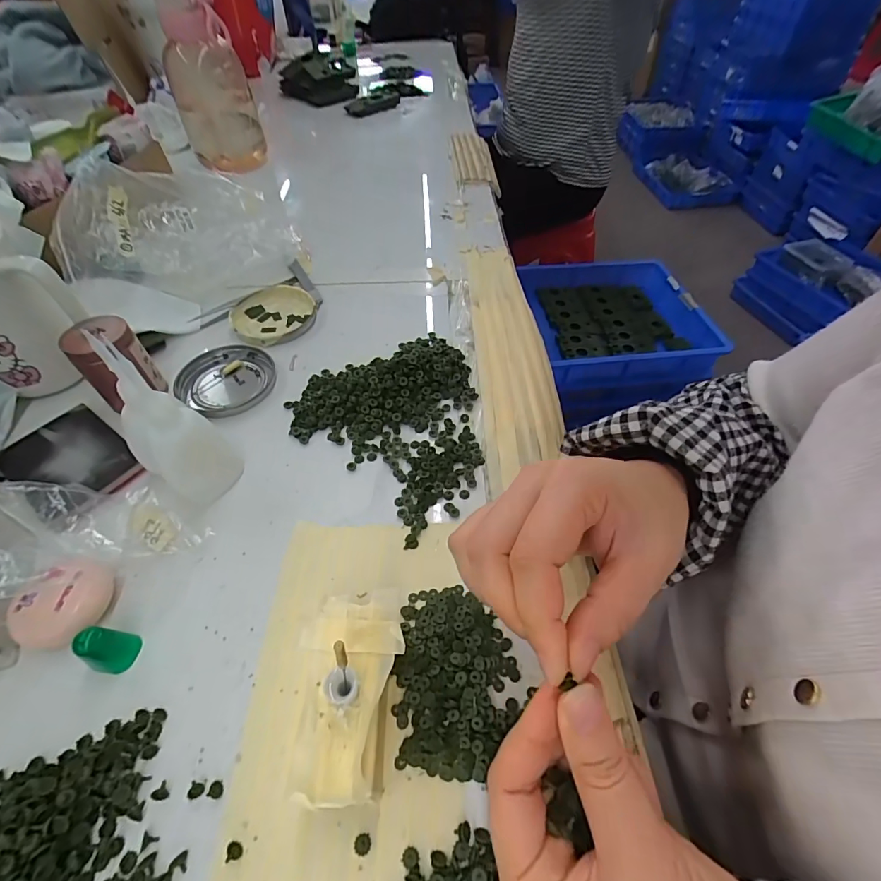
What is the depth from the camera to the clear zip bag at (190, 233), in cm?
44.3
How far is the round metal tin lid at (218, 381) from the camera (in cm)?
37.5
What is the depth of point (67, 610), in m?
0.231
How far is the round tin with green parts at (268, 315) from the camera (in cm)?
42.8
